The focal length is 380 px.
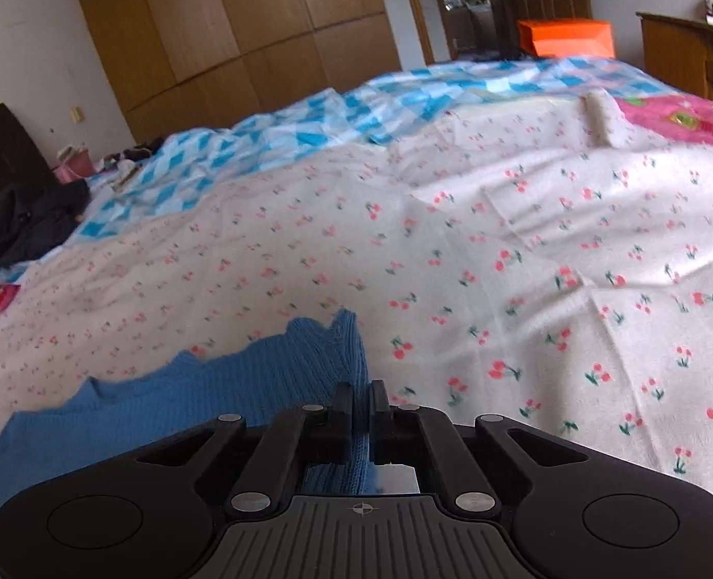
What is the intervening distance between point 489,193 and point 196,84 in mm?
2135

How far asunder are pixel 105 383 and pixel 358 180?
0.31 m

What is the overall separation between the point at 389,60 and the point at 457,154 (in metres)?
1.89

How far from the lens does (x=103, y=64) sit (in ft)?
5.38

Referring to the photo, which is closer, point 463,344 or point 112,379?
point 463,344

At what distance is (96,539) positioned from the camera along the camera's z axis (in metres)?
0.04

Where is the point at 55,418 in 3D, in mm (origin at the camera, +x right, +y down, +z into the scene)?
(-253, 106, 233)

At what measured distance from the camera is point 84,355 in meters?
0.33

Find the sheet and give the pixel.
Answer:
(542, 251)

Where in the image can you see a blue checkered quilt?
[312,112]

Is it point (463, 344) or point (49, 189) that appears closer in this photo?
point (463, 344)

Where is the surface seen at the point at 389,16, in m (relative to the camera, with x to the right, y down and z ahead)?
(0.174, -1.526, 1.736)

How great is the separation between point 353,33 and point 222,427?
2224 millimetres

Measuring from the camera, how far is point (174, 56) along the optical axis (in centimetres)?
170.6

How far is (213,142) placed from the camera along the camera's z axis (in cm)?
87.5

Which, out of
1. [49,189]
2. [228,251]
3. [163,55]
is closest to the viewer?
[228,251]

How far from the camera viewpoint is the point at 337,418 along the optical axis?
0.10 m

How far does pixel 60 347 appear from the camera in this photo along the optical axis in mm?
357

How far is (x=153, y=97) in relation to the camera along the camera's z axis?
1.84 m
